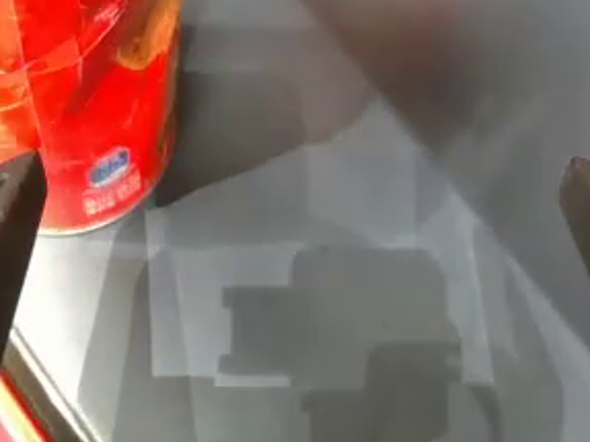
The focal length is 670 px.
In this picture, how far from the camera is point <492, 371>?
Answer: roughly 22.0 cm
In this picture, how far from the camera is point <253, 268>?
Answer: roughly 20.8 cm
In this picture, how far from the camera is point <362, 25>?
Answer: roughly 24.7 cm
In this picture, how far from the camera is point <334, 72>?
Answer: roughly 23.8 cm
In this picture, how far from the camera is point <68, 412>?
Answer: roughly 18.2 cm
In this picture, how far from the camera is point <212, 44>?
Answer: roughly 22.8 cm
